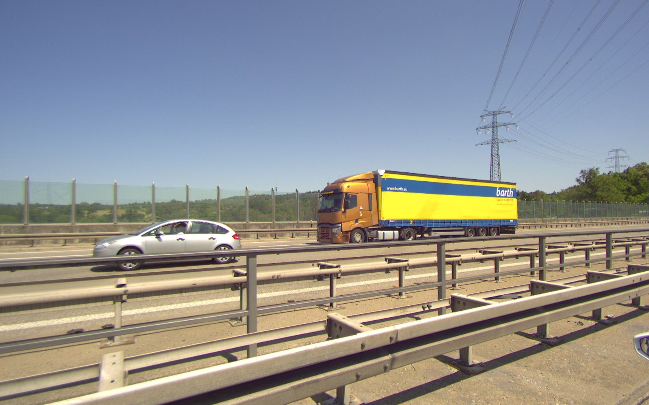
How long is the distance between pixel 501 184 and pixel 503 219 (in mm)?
2583

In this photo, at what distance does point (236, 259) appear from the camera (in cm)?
1119

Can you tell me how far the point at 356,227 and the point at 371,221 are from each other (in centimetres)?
89

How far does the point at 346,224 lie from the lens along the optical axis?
64.3 ft

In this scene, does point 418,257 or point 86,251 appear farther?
point 86,251

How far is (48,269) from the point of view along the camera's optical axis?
9.27 m

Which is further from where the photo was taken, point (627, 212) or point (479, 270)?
point (627, 212)

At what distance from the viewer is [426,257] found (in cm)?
626

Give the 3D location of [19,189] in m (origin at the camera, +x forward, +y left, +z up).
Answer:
(17.73, 16.38, 0.79)

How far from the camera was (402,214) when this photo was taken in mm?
19812

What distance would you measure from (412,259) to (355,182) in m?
14.7

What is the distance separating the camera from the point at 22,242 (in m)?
17.4

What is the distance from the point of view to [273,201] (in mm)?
24881

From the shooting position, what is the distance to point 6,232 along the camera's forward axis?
56.3 feet

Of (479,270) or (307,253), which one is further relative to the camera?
(307,253)

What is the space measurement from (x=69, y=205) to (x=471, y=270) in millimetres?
21181

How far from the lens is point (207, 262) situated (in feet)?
34.2

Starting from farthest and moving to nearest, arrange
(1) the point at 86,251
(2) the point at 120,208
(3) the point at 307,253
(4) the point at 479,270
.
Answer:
(2) the point at 120,208 > (1) the point at 86,251 > (3) the point at 307,253 > (4) the point at 479,270

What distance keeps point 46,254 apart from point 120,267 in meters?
6.62

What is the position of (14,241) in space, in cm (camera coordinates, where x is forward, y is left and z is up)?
(1740, 1634, -185)

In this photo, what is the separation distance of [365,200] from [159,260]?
1097cm

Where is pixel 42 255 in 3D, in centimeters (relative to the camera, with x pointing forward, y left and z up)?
(1286, 1100, -189)

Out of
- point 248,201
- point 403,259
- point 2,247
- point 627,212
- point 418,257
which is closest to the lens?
point 403,259
